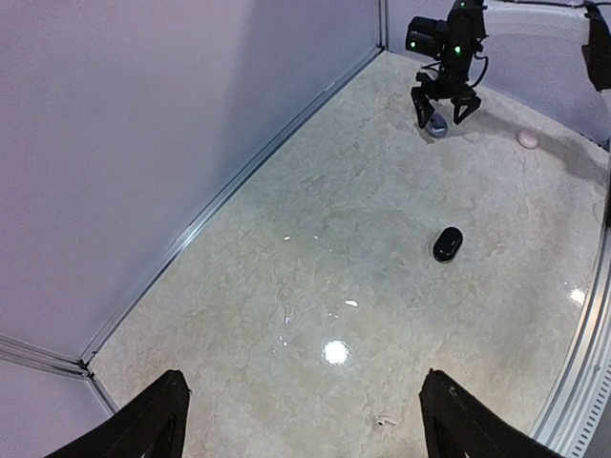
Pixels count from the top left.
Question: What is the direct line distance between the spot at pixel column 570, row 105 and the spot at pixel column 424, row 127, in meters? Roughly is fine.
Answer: It's about 0.43 meters.

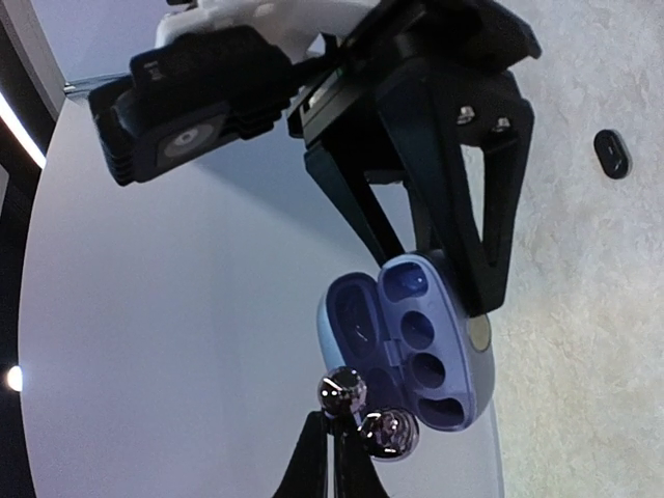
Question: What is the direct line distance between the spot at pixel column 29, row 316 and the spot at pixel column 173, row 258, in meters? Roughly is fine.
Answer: It's about 0.34 meters.

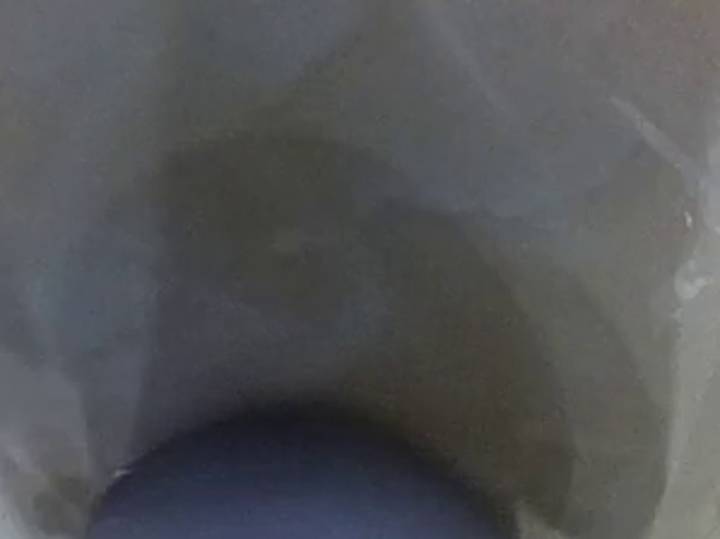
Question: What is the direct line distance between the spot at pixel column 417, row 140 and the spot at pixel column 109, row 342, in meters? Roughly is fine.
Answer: It's about 0.04 meters.

